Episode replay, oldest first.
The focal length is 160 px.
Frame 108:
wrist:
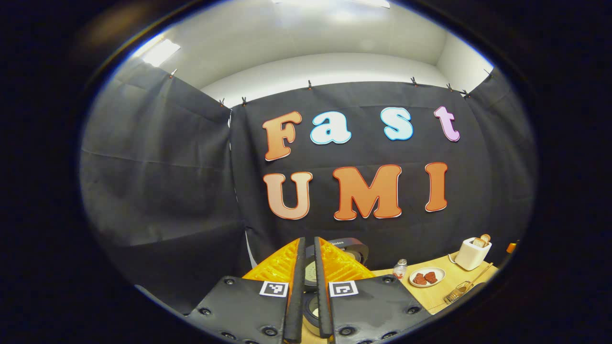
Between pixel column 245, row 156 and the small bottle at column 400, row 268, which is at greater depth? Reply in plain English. Probably pixel column 245, row 156.
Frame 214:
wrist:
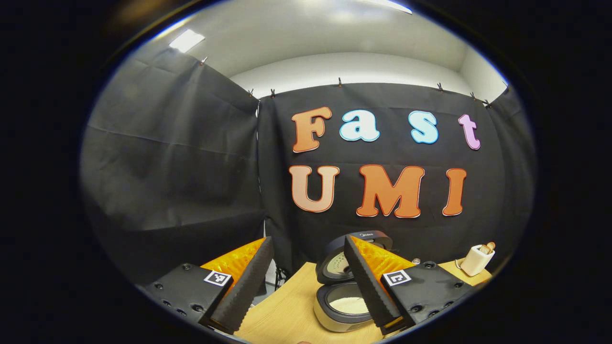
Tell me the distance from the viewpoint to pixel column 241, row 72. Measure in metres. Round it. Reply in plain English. Roughly 1.53 m.
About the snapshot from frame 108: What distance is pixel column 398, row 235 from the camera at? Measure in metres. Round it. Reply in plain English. Pixel column 398, row 235 sits about 0.65 m away.
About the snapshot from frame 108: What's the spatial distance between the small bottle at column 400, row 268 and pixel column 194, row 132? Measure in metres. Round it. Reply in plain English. Roughly 1.30 m.
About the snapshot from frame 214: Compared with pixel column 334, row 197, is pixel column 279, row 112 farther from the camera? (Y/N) Y
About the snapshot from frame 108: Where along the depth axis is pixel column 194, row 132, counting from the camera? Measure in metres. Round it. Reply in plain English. Pixel column 194, row 132 sits about 0.68 m away.
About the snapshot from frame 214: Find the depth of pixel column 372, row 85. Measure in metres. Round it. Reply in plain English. The camera is 0.78 m from pixel column 372, row 85.
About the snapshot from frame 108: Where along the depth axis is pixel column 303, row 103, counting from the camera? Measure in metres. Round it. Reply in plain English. Its depth is about 0.89 m.
